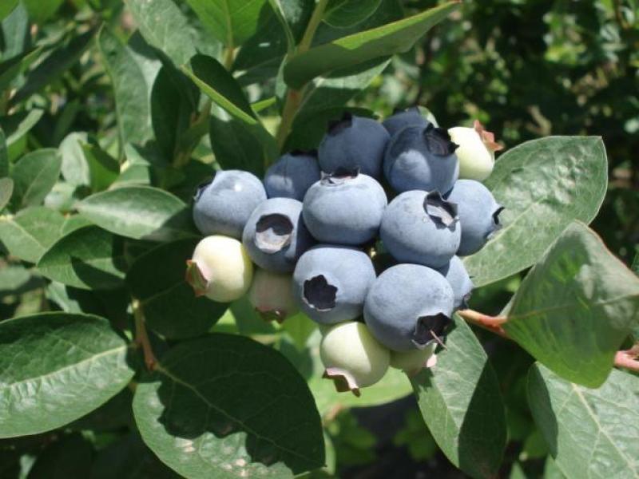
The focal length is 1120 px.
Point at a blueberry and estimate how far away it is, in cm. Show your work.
Position in the image: (408, 306)
Opposite edges: (372, 334), (446, 280)
Size in pixels = sqrt((446 - 372)^2 + (334 - 280)^2) = 92 px
Actual size ≈ 1.5 cm
Depth = focal length * actual size / size in pixels = 1120 * 1.5 / 92 = 18.3 cm
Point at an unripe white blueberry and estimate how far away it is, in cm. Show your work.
Position in the image: (353, 357)
Opposite edges: (331, 328), (374, 383)
Size in pixels = sqrt((374 - 331)^2 + (383 - 328)^2) = 70 px
Actual size ≈ 1.2 cm
Depth = focal length * actual size / size in pixels = 1120 * 1.2 / 70 = 19.2 cm
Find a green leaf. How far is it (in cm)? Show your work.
Position in the image: (539, 200)
Opposite edges: (475, 285), (590, 136)
Size in pixels = sqrt((590 - 475)^2 + (285 - 136)^2) = 188 px
Actual size ≈ 3.8 cm
Depth = focal length * actual size / size in pixels = 1120 * 3.8 / 188 = 22.6 cm
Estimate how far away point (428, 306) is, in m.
0.188
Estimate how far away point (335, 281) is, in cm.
19.1
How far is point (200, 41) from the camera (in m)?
0.256
